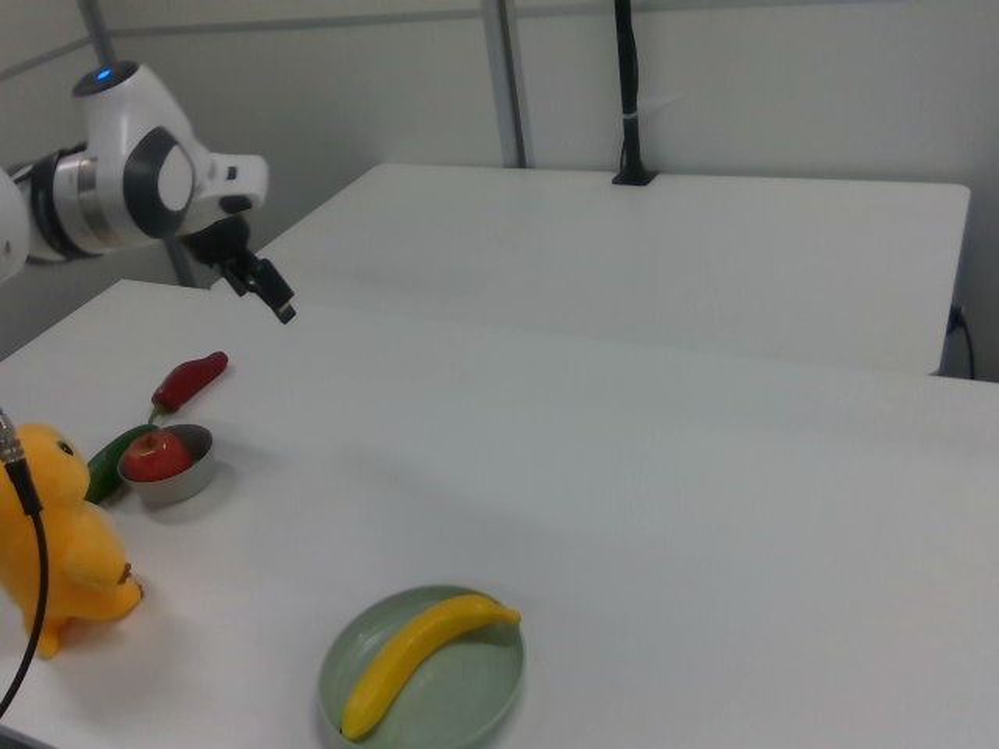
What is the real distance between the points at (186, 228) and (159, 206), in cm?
12.6
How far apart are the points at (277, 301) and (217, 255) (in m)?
0.084
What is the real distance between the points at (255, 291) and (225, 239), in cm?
7.8
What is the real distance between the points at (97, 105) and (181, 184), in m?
0.103
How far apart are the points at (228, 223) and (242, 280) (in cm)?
7.9
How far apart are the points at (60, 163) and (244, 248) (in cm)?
22.5
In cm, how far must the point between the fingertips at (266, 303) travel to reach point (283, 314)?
6.0
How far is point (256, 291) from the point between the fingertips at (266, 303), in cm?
7.6
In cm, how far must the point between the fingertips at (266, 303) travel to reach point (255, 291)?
7.6
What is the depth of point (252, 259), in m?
1.091
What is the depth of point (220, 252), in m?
1.062
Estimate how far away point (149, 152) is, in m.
0.897
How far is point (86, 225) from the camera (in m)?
0.892
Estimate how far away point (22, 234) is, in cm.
70.3
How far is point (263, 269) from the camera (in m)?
1.072
